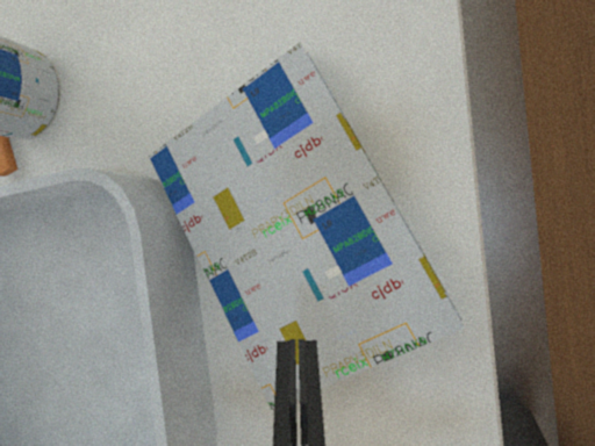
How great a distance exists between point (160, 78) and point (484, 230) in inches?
29.52

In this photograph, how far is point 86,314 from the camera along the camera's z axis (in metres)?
0.309

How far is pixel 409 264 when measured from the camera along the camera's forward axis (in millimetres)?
215

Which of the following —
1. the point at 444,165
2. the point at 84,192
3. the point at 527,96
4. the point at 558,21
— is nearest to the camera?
the point at 444,165

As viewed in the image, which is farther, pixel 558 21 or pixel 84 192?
pixel 558 21

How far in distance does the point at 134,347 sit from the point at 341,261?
0.586 ft

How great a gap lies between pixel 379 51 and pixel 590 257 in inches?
19.36

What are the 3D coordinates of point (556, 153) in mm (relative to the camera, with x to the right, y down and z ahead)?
(425, -114, 640)

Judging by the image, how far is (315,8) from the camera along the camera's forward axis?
24.5 cm

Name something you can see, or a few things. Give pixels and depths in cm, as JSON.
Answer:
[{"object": "book", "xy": [300, 229], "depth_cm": 23.5}, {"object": "USB stick", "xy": [6, 157], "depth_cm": 32.8}, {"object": "bin", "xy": [95, 316], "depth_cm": 30.6}]

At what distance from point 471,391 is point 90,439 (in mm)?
290

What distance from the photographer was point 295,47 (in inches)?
9.17

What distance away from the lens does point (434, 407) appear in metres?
0.228

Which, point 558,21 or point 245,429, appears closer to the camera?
point 245,429

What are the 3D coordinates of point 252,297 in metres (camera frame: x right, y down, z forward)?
(-0.028, 0.047, 0.246)

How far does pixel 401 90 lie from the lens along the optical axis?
23.0cm

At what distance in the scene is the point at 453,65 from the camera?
0.220m

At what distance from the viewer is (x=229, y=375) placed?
10.70 inches
